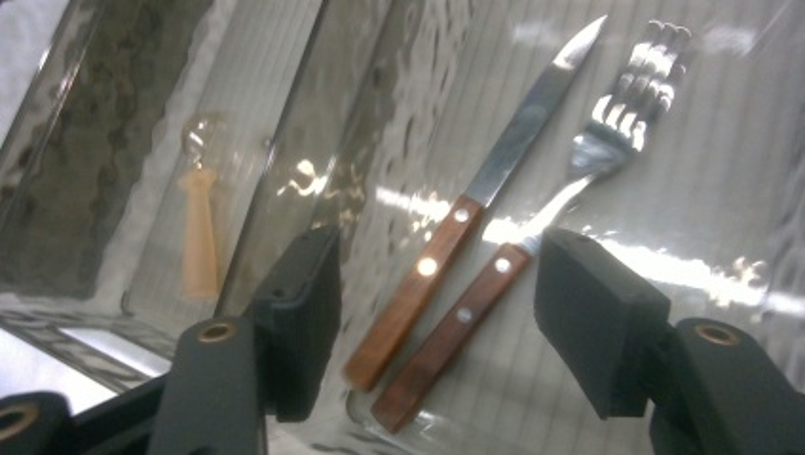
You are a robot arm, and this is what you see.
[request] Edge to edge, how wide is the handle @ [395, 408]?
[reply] 1.3 centimeters.
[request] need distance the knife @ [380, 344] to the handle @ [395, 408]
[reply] 2.9 centimeters.
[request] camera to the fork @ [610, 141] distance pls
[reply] 18.8 centimeters.
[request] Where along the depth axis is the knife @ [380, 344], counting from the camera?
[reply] 18.8 centimeters.
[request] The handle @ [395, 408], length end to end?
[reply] 9.9 centimeters.
